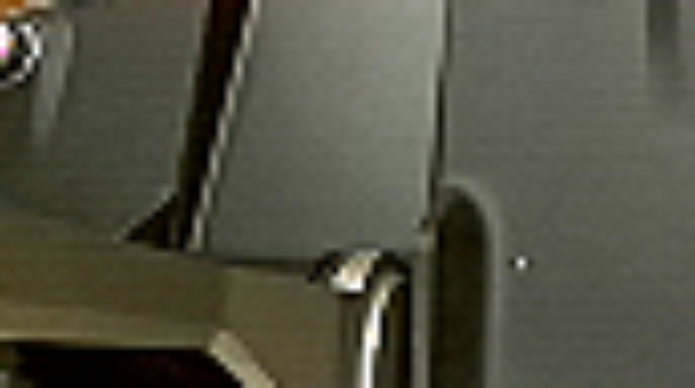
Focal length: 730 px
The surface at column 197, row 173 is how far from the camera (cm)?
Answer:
53.4 cm
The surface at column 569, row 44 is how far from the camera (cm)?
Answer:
43.6 cm
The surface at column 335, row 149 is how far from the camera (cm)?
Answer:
51.3 cm
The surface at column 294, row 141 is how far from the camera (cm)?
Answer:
53.2 cm
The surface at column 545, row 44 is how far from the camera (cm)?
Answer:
44.2 cm
